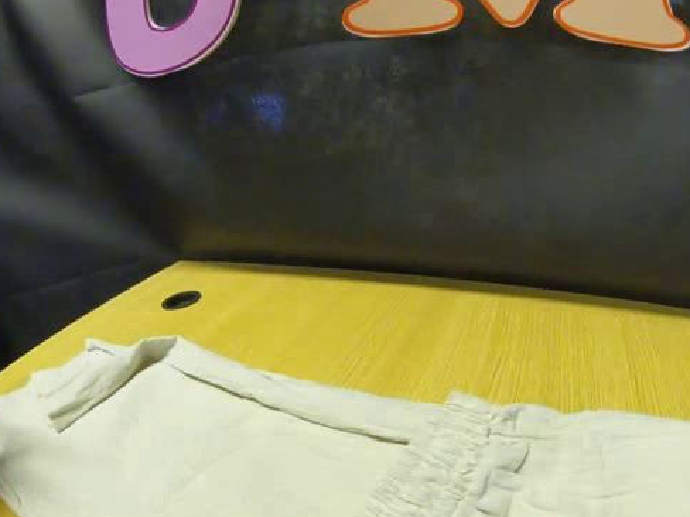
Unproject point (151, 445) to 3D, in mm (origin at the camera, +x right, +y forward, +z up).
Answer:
(-160, 308, -157)

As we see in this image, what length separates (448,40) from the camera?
1.365 ft

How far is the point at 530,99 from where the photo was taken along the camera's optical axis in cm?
41.8

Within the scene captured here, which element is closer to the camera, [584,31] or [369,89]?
[584,31]

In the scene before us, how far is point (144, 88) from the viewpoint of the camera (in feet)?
1.795

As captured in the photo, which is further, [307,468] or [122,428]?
[122,428]

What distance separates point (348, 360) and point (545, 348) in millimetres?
194

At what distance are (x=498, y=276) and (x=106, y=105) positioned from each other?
621mm

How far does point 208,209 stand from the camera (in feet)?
2.089

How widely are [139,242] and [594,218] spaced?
0.672 meters

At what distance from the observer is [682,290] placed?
1.406 ft

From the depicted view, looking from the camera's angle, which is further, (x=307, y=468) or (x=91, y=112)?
(x=91, y=112)

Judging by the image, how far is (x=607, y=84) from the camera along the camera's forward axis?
1.240 feet

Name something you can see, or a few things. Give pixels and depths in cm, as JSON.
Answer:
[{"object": "gathered waist", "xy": [439, 473], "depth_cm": 21.0}]

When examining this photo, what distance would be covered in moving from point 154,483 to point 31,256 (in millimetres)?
742

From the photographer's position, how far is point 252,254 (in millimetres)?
663

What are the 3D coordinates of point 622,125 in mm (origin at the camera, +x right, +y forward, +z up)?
(273, 389, 176)

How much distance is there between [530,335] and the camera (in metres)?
0.429
